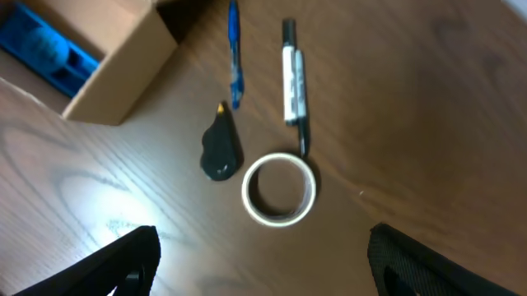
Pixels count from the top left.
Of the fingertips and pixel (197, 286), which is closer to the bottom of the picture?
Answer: pixel (197, 286)
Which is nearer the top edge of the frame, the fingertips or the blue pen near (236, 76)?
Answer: the blue pen near (236, 76)
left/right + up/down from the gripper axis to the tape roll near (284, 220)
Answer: right by 1.1 inches; down by 5.9 inches
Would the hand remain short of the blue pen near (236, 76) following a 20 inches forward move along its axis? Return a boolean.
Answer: false
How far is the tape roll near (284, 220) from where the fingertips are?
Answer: 9.6 inches
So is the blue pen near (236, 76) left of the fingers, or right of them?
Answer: left
